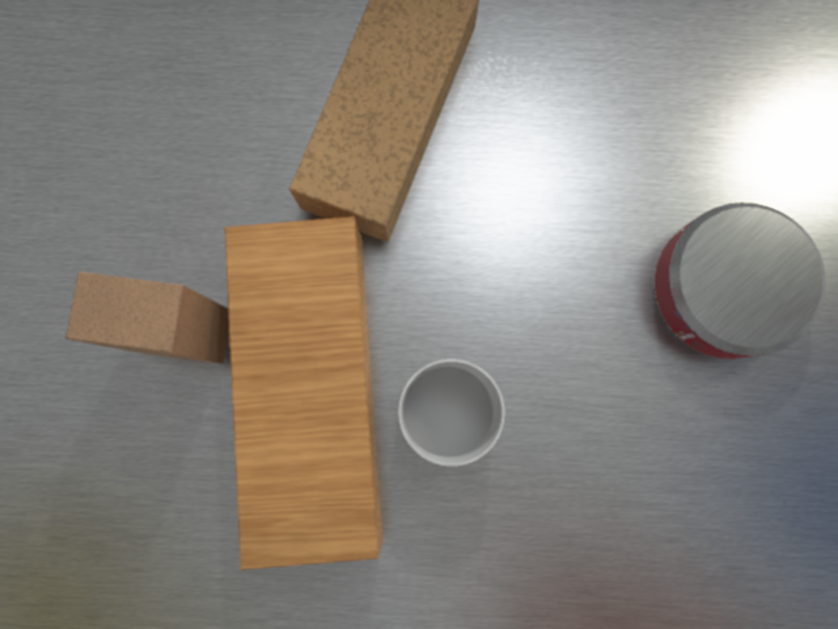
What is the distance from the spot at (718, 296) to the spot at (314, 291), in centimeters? ~22 cm
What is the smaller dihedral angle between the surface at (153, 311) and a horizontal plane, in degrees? ~0°
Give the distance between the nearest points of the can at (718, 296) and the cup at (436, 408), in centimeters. ~11 cm
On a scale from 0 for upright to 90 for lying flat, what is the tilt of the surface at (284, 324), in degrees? ~90°
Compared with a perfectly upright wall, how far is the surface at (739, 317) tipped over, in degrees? ~90°
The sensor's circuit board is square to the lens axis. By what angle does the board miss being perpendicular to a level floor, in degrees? ~83°
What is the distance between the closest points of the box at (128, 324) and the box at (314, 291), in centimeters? ~1 cm
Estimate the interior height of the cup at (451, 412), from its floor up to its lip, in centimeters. ~5 cm
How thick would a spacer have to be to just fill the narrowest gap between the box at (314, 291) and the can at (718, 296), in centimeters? ~17 cm
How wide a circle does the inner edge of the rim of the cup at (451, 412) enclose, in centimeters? ~5 cm
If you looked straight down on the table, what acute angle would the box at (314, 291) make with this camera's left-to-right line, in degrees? ~85°
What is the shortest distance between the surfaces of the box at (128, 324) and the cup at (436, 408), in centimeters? ~11 cm
